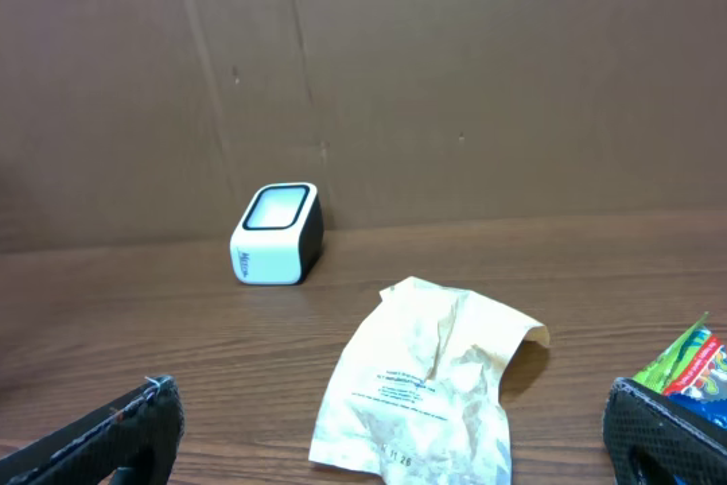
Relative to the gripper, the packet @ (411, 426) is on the right.
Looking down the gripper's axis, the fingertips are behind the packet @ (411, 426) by 0.12 metres.
